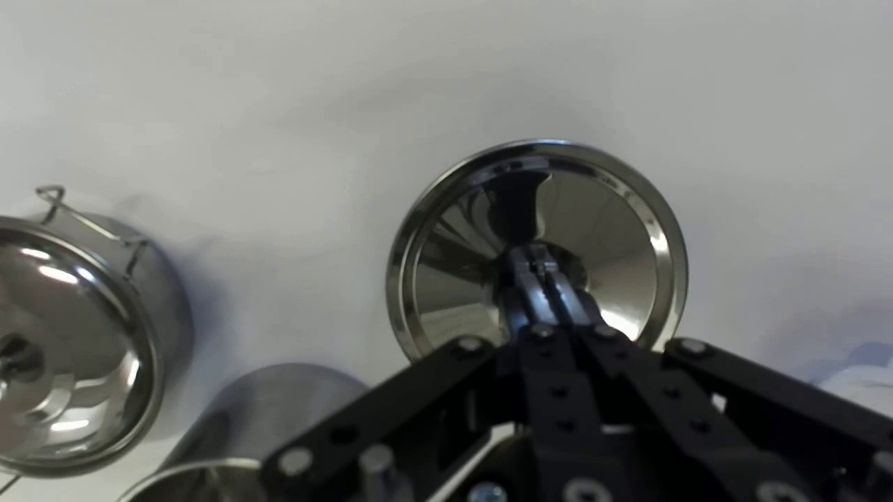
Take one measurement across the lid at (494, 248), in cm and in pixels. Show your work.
Real size ~ 10.3 cm
Edges: (390, 254), (683, 239)
Size in pixels = sqrt((683 - 390)**2 + (254 - 239)**2) = 293 px
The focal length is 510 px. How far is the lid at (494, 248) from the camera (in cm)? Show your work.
Distance from the camera = focal length * real size / size in pixels = 510 * 10.3 / 293 = 17.9 cm
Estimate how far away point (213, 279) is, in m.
0.208
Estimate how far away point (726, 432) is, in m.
0.088
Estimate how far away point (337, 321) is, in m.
0.211
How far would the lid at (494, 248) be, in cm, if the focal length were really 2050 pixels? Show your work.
Distance from the camera = focal length * real size / size in pixels = 2050 * 10.3 / 293 = 72.1 cm
